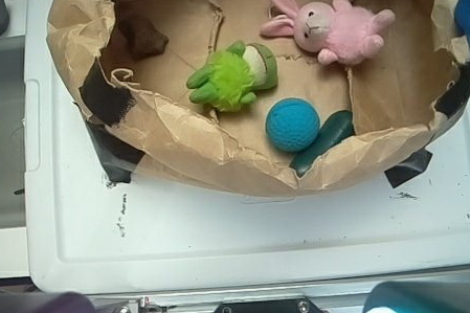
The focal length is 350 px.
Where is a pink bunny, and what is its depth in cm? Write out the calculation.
Location: (340, 32)
Endpoints: (320, 63), (330, 6)
Size in the image = sqrt((330 - 320)**2 + (63 - 6)**2) = 58 px
Real size ~ 4.7 cm
Depth = focal length * real size / size in the image = 350 * 4.7 / 58 = 28.4 cm
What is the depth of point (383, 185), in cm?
28.9
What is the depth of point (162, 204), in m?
0.30
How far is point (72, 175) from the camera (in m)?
0.30
